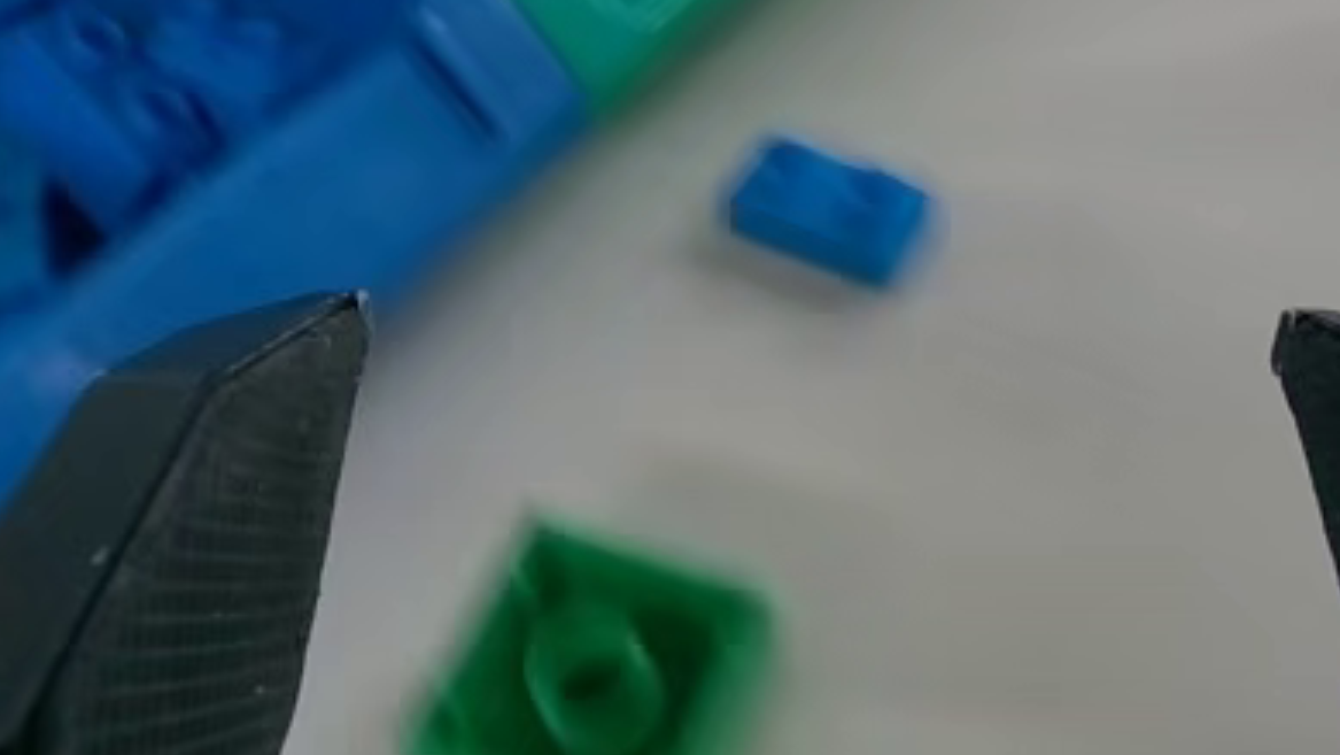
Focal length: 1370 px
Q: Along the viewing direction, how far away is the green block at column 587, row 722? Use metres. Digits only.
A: 0.149
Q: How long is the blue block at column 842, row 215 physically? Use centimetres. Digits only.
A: 3.0
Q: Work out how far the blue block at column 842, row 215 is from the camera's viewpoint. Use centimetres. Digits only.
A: 21.4
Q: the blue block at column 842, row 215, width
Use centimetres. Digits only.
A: 1.7
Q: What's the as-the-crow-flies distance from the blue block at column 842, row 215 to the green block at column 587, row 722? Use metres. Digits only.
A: 0.093
